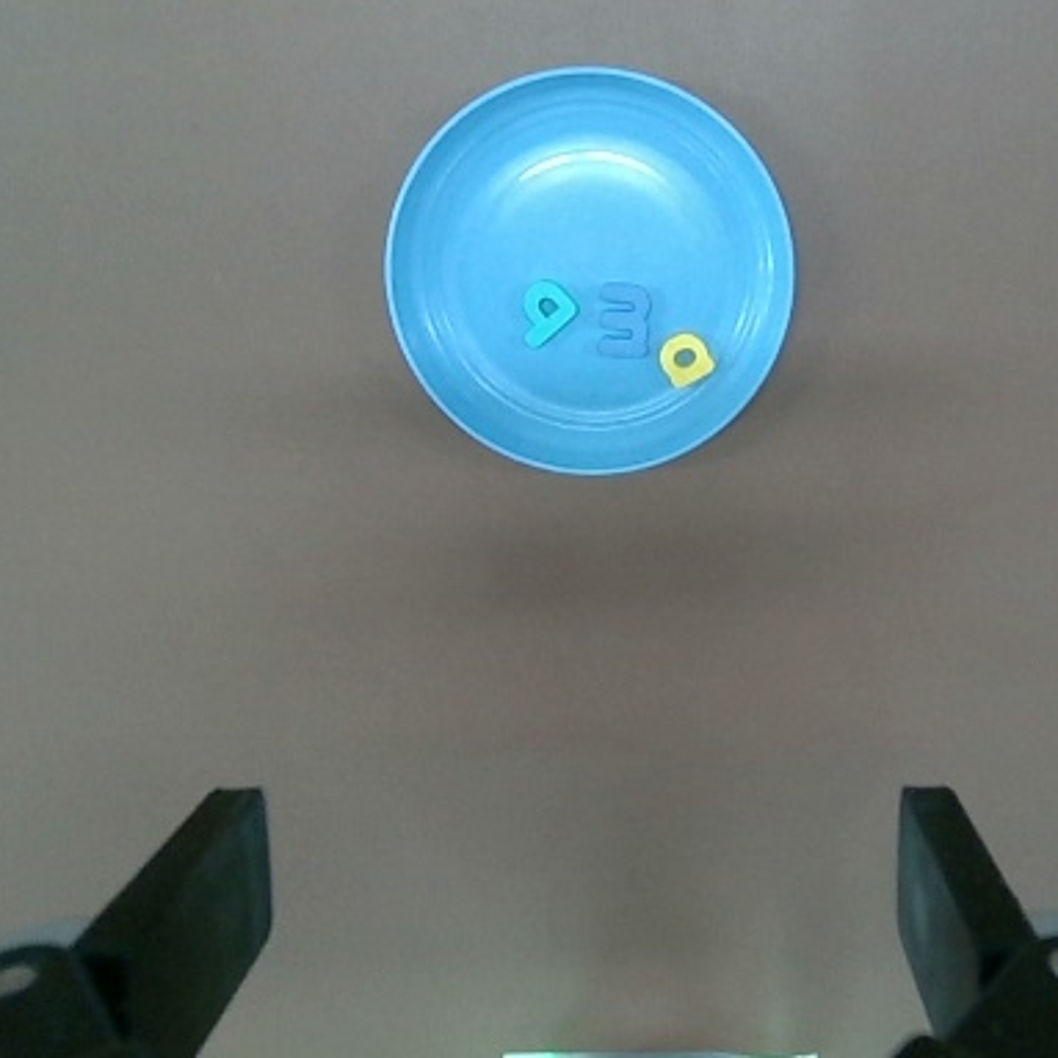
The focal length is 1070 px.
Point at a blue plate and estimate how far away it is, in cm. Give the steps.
Location: (587, 230)
Endpoints: (388, 272), (794, 272)
Size in pixels = 794 - 388 = 406 px
Real size ≈ 19.7 cm
Distance = focal length * real size / size in pixels = 1070 * 19.7 / 406 = 51.9 cm
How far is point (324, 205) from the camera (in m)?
0.54
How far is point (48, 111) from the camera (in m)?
0.52
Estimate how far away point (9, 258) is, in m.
0.54
